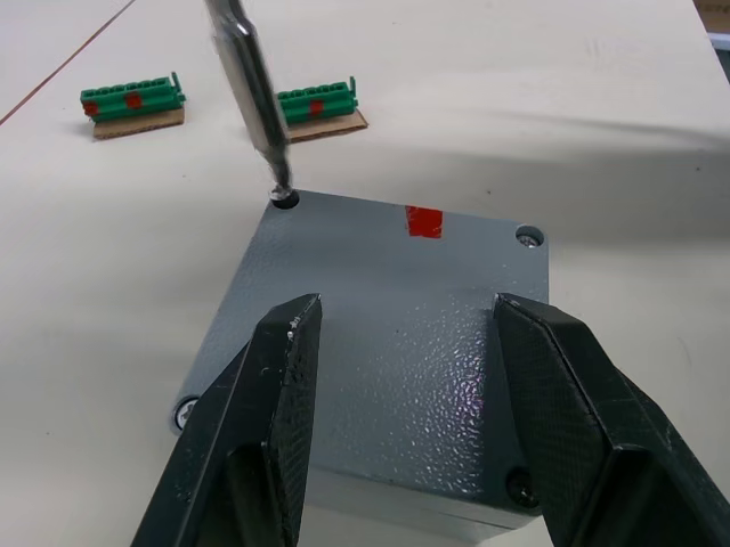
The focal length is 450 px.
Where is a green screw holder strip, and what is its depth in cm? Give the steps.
Position in the image: (148, 96)
Edges: (83, 108), (180, 89)
Apparent span = √((180 - 83)² + (108 - 89)²) = 99 px
True span ≈ 4.8 cm
Distance = focal length × true span / apparent span = 450 × 4.8 / 99 = 21.8 cm
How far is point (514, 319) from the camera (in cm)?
8.4
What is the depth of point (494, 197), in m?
0.207
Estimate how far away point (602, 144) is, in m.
0.231
